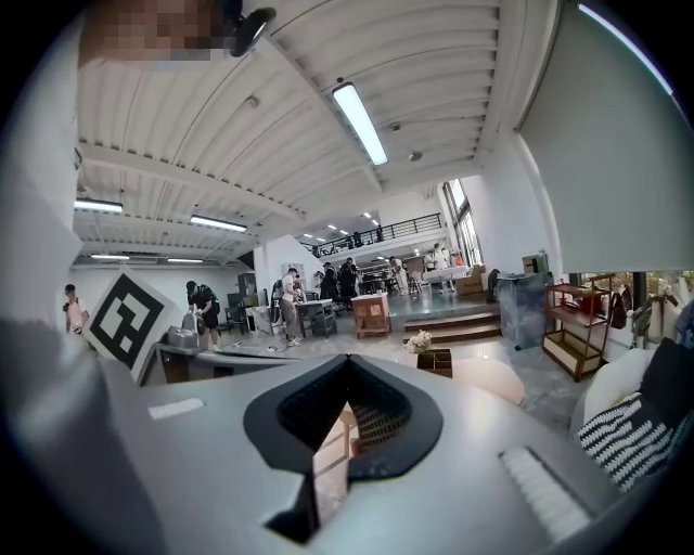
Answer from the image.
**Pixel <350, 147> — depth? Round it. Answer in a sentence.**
The camera is separated from pixel <350, 147> by 1.7 metres.

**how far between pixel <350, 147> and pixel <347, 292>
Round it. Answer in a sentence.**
The segment joining pixel <350, 147> and pixel <347, 292> has a length of 3.1 metres.

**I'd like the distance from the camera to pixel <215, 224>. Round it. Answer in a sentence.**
From the viewpoint of this photo, pixel <215, 224> is 2.4 metres away.

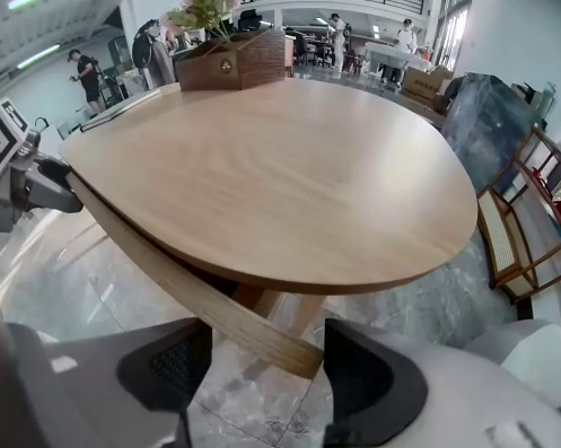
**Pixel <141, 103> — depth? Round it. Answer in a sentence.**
The camera is separated from pixel <141, 103> by 0.3 metres.

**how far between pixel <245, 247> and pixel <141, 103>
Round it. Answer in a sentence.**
The segment joining pixel <245, 247> and pixel <141, 103> has a length of 0.5 metres.

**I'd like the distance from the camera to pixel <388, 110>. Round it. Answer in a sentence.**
From the viewpoint of this photo, pixel <388, 110> is 0.2 metres away.

